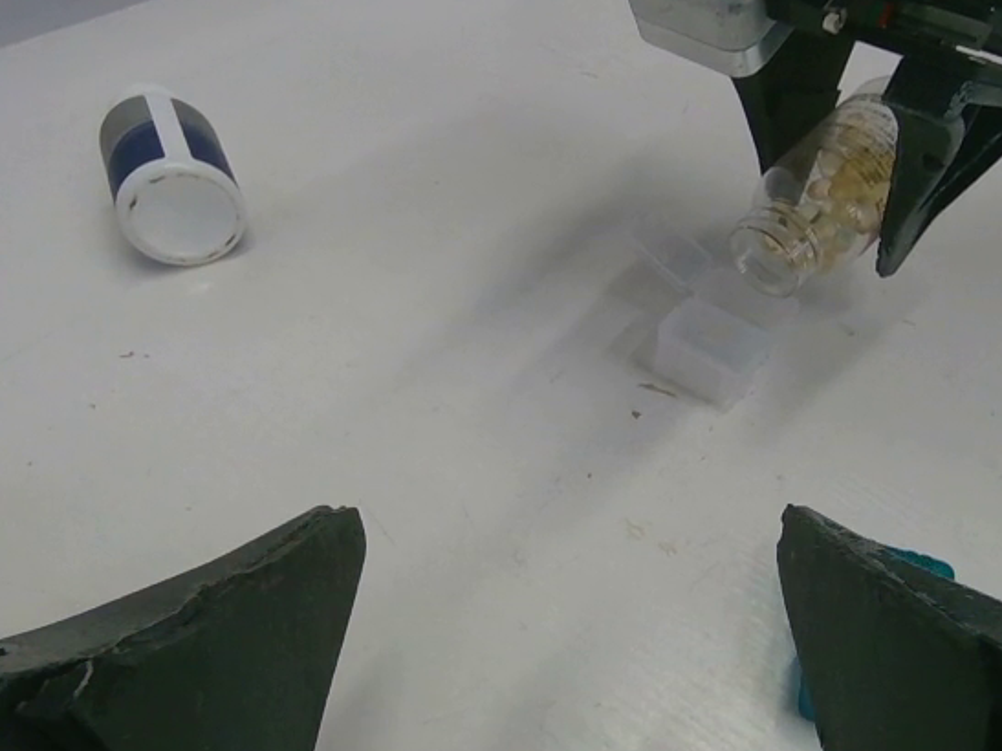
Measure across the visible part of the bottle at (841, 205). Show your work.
Real span ~ 5.0 cm
Edge pixels: (791, 150), (873, 241)
Span in pixels = sqrt((873 - 791)**2 + (241 - 150)**2) = 122 px
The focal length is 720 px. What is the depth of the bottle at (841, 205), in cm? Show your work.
Depth = focal length * real span / span in pixels = 720 * 5.0 / 122 = 29.5 cm
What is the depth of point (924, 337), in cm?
32.1
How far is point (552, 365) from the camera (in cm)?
30.1
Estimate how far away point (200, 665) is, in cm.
8.7
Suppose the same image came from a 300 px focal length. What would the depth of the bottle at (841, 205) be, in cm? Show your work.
Depth = focal length * real span / span in pixels = 300 * 5.0 / 122 = 12.3 cm
